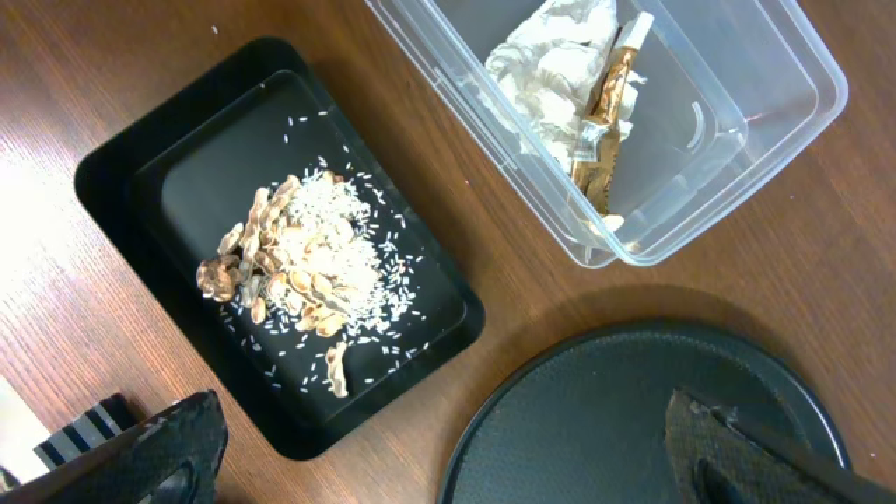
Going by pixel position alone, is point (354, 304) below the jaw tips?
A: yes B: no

B

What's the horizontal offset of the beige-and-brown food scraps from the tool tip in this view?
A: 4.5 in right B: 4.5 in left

B

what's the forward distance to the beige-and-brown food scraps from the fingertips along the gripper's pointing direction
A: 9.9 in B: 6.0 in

A

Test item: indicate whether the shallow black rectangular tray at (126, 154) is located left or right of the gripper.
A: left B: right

A

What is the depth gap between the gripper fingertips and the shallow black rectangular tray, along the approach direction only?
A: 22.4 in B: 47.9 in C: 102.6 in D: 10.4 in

D

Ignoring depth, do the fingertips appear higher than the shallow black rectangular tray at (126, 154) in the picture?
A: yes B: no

B

